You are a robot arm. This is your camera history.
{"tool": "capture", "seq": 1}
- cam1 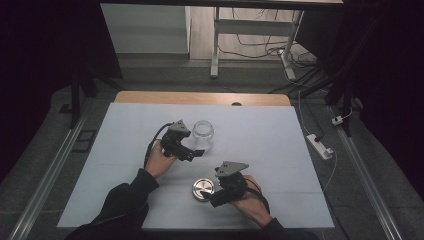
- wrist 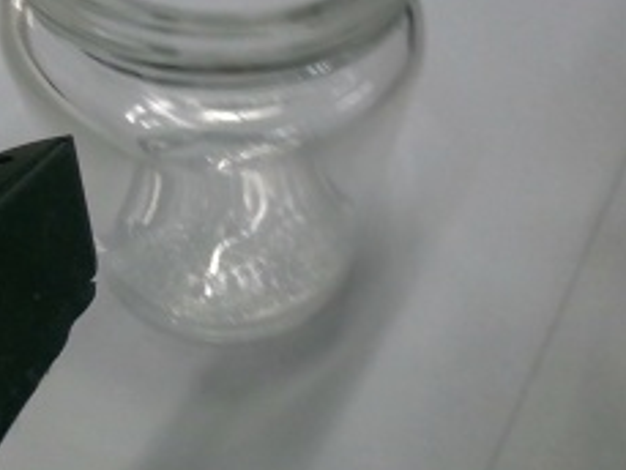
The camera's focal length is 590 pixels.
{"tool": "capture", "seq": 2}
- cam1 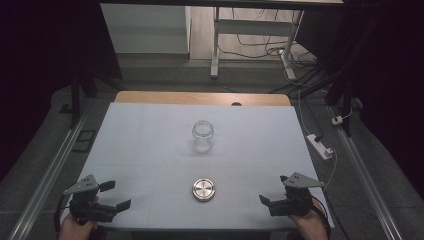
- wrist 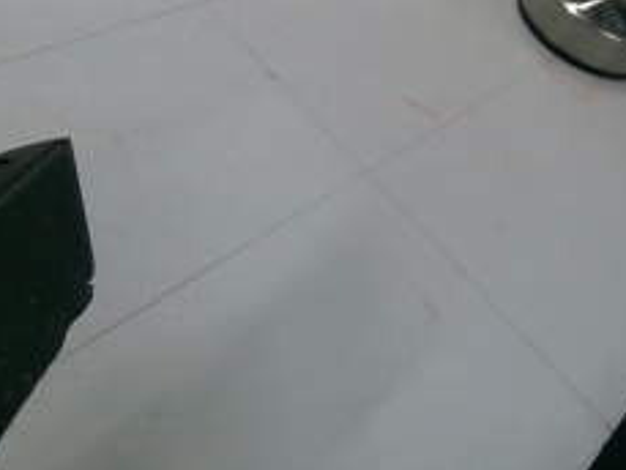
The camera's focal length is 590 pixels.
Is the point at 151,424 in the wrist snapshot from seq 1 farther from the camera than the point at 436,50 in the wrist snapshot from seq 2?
No
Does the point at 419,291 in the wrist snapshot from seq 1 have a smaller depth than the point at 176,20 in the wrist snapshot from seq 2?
Yes
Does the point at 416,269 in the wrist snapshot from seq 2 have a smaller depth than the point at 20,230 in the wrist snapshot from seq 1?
No
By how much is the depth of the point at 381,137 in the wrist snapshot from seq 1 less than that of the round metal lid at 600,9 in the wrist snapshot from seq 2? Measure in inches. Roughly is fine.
2 in
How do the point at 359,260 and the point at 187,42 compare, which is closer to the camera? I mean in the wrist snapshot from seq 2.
The point at 359,260
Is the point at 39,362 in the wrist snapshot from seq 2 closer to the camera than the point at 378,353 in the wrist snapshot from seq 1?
Yes
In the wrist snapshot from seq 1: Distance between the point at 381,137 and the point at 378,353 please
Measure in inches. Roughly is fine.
3 in
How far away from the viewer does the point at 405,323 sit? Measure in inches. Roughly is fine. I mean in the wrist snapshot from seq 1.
6 in
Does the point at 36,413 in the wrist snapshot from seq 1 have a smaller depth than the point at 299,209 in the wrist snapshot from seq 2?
Yes
